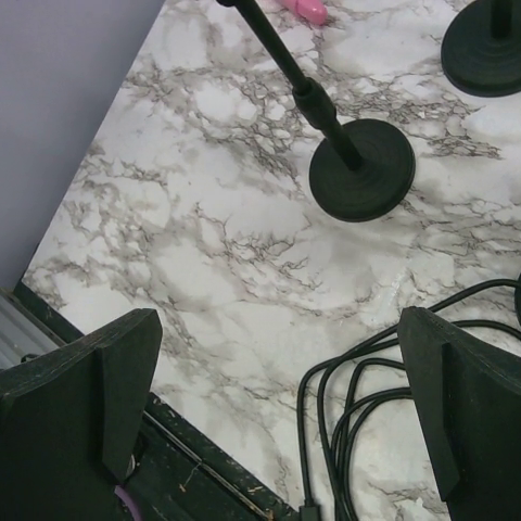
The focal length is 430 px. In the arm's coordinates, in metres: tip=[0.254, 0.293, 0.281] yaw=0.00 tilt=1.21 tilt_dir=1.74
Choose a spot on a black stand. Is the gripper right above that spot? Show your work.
Black stand: pixel (502, 43)
Where the gripper would land: (411, 365)
Gap right in the picture ≈ 0.115 m
Gap up in the picture ≈ 0.287 m
Picture right, in the arm's axes = (cos(yaw), sin(yaw)) = (cos(0.00), sin(0.00)) = (1.000, 0.000)
Picture up, in the arm's axes = (-sin(yaw), cos(yaw)) = (0.000, 1.000)
Move = gap right * picture right + gap up * picture up = 0.115 * (1.000, 0.000) + 0.287 * (0.000, 1.000) = (0.115, 0.287) m
Goal = tip + move = (0.254, 0.293) + (0.115, 0.287) = (0.369, 0.580) m
Length of the move = sqrt(0.115^2 + 0.287^2) = 0.309 m
Lined up (within 0.02 m)? 0.309 >= 0.02, so no
